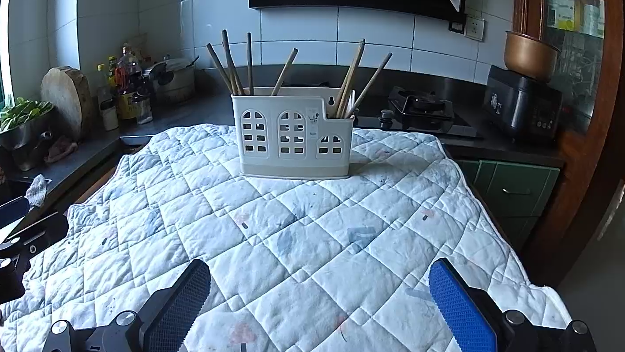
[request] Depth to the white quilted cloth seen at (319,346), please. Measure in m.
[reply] It's about 0.21m away.
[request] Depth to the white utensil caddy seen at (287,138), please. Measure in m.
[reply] It's about 0.43m away.
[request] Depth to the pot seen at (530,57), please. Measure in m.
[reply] It's about 0.62m away.
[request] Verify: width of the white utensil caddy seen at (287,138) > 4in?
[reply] Yes
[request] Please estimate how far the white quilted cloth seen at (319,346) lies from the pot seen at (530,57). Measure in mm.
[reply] Around 1003mm.
